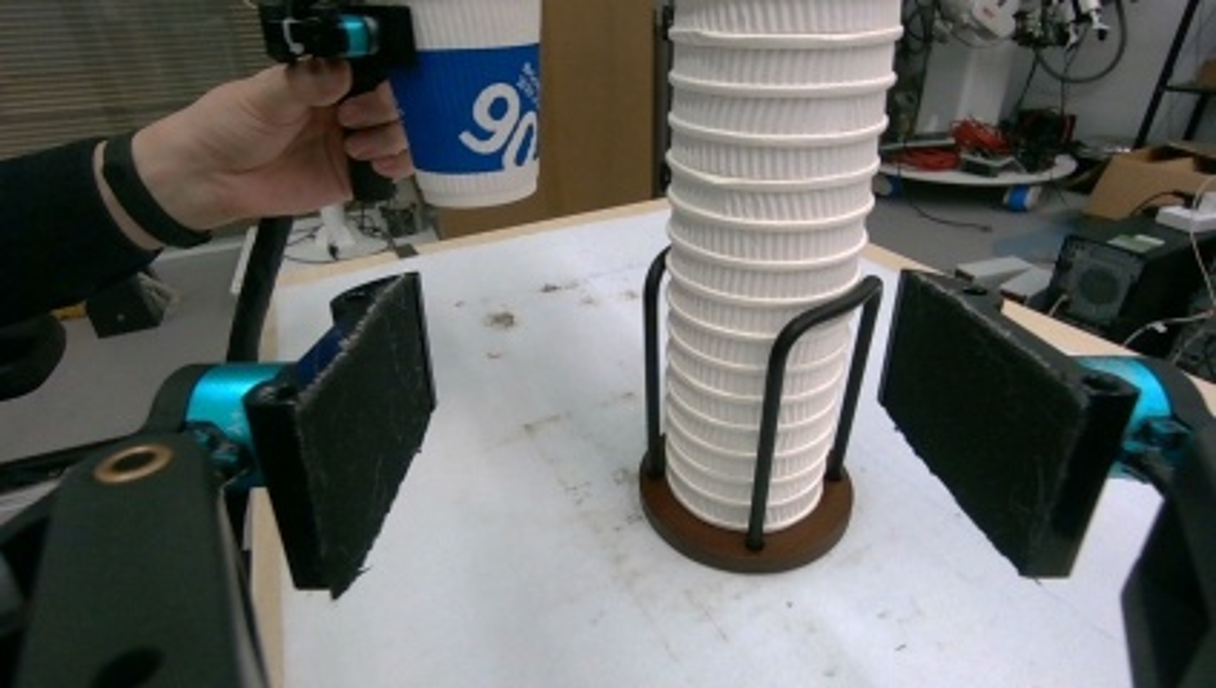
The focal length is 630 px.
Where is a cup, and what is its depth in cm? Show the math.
Pixel: (466, 93)
Edge pixels: (400, 104), (537, 104)
Apparent span = 537 - 400 = 137 px
Physical span: about 6.0 cm
Depth = focal length * physical span / apparent span = 630 * 6.0 / 137 = 27.6 cm
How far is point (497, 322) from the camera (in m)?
0.501
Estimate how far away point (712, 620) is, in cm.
26.1
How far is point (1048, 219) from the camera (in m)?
2.527
